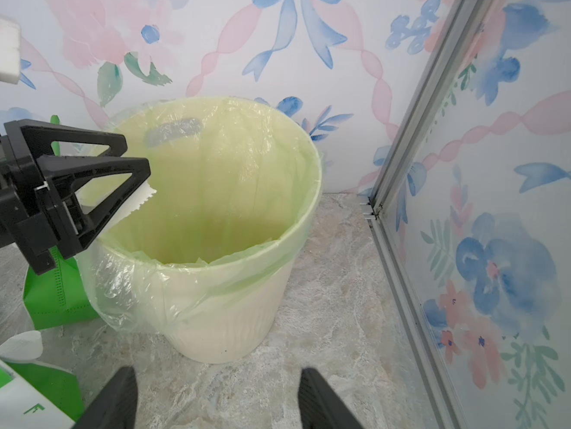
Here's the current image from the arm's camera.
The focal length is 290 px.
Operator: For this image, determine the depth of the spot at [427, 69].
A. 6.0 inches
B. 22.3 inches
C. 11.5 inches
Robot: B
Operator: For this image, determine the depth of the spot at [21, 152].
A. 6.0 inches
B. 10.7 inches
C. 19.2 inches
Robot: A
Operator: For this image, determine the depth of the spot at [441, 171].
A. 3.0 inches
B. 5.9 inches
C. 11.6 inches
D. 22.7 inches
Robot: D
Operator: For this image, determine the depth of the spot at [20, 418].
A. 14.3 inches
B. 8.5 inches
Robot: B
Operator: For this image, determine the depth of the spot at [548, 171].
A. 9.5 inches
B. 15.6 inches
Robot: B
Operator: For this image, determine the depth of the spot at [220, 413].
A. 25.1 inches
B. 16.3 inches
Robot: B
